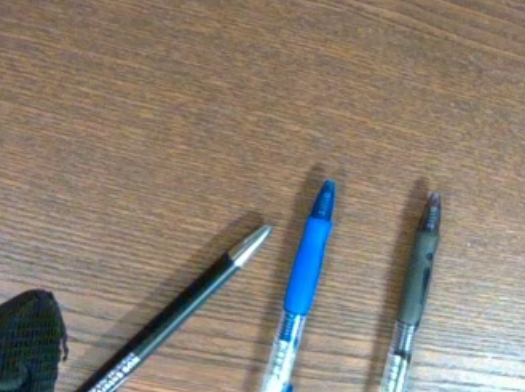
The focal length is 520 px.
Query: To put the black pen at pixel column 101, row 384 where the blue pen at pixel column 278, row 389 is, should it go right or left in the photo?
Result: Right.
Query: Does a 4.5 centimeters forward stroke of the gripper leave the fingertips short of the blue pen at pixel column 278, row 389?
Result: Yes.
